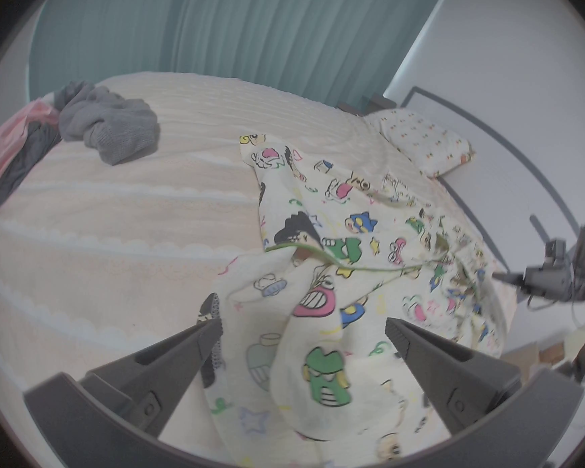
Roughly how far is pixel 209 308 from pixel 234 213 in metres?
0.107

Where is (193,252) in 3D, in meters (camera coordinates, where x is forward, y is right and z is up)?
(0.140, -0.087, -0.016)

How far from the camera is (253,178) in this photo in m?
0.228

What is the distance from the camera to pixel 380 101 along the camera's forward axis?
1.120 meters

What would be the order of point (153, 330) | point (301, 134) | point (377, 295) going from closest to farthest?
point (153, 330), point (377, 295), point (301, 134)

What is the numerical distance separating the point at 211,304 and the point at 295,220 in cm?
9.0

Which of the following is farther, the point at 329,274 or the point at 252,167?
the point at 252,167

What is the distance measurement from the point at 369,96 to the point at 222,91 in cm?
143.6

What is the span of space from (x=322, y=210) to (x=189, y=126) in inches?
11.64

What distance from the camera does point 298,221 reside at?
14.7 centimetres

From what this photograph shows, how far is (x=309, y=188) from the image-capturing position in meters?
0.251

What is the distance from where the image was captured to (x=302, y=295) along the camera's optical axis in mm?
125

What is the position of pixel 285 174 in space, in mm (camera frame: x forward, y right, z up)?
(194, -8, 67)

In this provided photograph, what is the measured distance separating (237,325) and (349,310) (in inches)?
3.59

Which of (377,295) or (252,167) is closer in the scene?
(377,295)

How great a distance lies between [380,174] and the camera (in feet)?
1.322

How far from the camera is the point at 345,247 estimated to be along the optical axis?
0.582ft

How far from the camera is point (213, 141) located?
10.21 inches

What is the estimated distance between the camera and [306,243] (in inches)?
5.29

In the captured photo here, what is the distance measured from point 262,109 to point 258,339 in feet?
1.870

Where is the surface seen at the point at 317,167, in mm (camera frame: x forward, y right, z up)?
(280, 41, 112)

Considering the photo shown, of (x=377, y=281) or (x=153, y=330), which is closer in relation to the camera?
(x=153, y=330)

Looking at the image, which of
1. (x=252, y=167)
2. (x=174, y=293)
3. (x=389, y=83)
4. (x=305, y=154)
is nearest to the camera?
(x=174, y=293)
